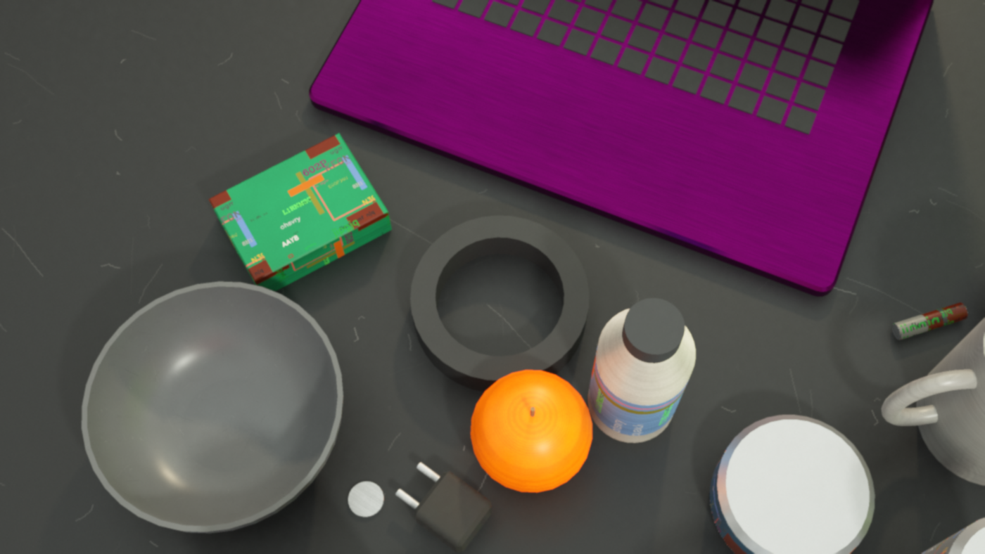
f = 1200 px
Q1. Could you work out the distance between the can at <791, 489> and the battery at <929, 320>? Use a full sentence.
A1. The Euclidean distance from the can at <791, 489> to the battery at <929, 320> measures 5.8 in.

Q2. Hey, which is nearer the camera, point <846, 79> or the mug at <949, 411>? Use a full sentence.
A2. Depth-wise, of point <846, 79> and the mug at <949, 411>, the nearer is the mug at <949, 411>.

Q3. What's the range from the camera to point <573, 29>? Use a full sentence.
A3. Point <573, 29> appears at a camera distance of 31.2 in.

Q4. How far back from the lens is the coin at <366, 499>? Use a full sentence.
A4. From the lens, the coin at <366, 499> is about 26.8 in away.

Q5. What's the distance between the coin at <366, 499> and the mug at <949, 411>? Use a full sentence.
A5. As the crow flies, the coin at <366, 499> to the mug at <949, 411> is 12.8 in.

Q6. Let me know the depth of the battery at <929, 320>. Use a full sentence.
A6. The depth at the battery at <929, 320> is 28.0 in.

